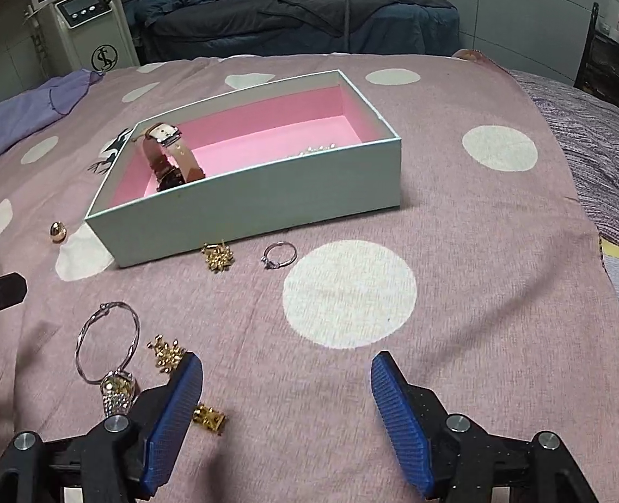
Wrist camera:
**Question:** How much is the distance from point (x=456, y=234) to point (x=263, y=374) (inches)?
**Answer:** 5.3 in

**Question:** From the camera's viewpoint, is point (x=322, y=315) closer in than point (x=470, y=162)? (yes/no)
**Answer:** yes

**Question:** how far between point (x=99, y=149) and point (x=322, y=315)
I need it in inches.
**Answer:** 14.0 in

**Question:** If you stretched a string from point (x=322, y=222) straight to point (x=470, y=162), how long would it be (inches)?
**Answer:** 5.1 in

